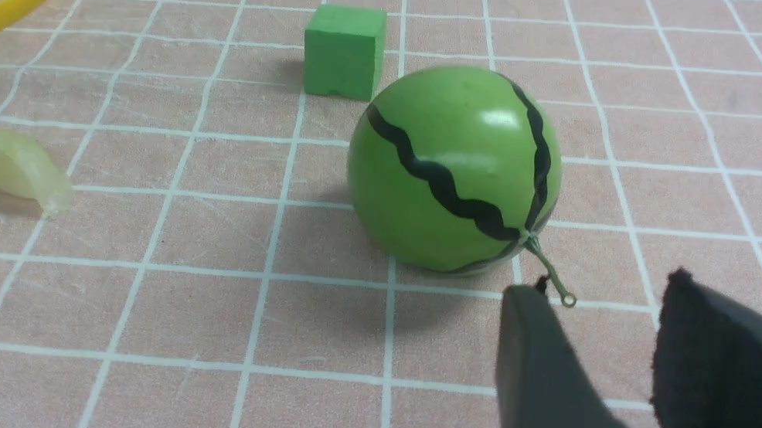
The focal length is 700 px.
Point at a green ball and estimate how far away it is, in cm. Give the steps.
Location: (454, 164)
Endpoints: (348, 169), (561, 169)
Size in the image = 561 - 348 = 213 px
Physical size: about 7.5 cm
Distance from the camera = focal length * physical size / size in the image = 700 * 7.5 / 213 = 24.6 cm
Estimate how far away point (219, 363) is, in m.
0.247
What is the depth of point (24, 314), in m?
0.262
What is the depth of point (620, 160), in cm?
32.6
